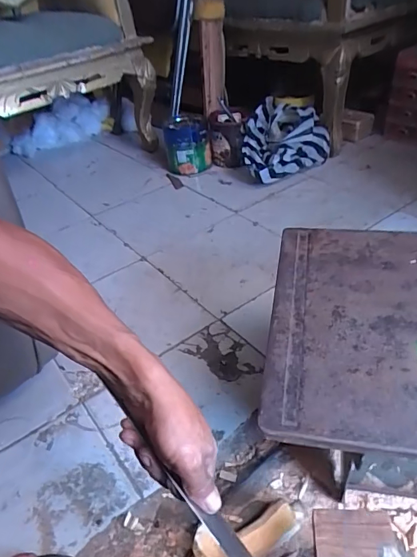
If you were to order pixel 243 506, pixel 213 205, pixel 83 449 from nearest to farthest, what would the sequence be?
pixel 243 506
pixel 83 449
pixel 213 205

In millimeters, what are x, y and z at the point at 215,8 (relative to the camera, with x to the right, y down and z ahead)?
(18, -747, 1164)

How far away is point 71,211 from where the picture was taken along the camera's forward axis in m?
1.27

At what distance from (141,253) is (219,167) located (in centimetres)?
47.1

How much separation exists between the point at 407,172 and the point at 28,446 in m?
1.23

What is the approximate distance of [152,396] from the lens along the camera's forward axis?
366 mm

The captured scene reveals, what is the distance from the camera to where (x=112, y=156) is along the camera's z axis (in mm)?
1521

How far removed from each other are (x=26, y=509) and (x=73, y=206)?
35.60 inches

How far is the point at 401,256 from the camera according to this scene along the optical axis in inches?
21.59

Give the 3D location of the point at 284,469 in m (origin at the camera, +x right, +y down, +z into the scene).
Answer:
(0.108, 0.272, 0.598)

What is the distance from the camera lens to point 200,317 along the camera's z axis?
2.773ft

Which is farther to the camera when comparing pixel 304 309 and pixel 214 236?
pixel 214 236

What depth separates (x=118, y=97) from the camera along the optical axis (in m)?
1.55

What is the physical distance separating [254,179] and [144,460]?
0.98 meters

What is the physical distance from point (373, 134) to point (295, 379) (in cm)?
129.2

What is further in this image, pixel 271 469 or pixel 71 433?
pixel 71 433

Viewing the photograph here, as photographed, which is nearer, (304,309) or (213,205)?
(304,309)

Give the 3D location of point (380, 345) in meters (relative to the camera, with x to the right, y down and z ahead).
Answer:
(0.182, 0.070, 0.445)

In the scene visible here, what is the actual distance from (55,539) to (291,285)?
0.45 meters

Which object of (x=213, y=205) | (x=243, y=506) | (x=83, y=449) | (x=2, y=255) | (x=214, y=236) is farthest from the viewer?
(x=213, y=205)

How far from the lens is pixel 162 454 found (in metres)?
0.36

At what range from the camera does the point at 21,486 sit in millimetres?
600

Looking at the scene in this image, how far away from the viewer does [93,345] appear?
0.38 m
